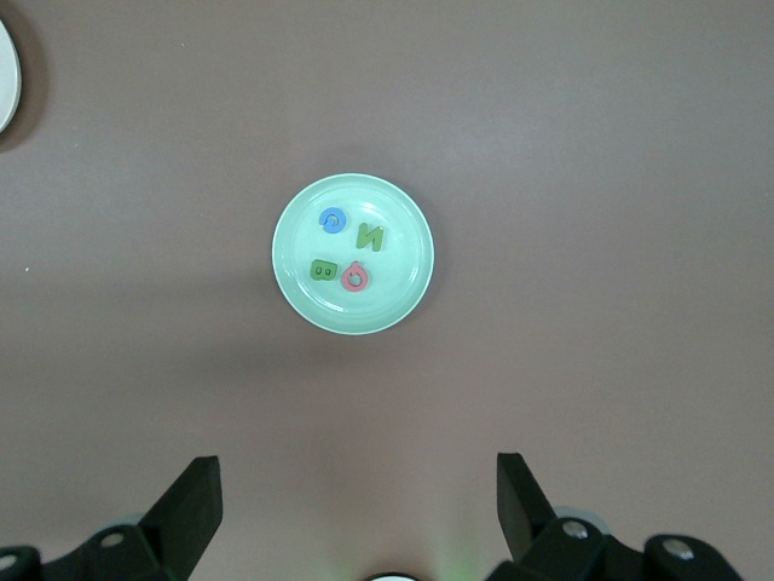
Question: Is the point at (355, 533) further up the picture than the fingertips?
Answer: no

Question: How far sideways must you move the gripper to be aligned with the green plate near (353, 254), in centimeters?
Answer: 3.1cm left

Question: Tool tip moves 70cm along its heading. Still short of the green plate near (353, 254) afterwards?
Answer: no

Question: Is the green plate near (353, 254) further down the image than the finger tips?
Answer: no

